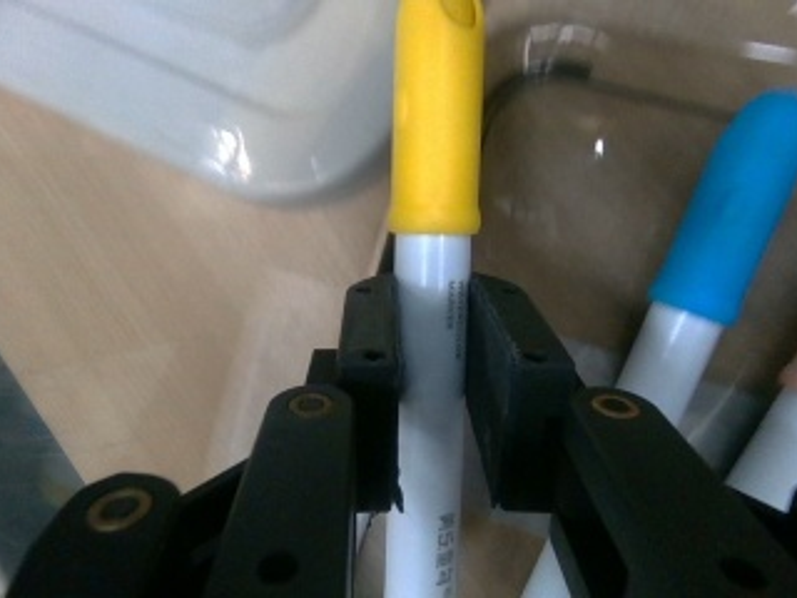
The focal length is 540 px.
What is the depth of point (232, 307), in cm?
15.8
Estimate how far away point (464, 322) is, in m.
0.101
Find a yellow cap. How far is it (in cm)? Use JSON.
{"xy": [439, 80], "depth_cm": 9.3}
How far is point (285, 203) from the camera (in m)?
0.148
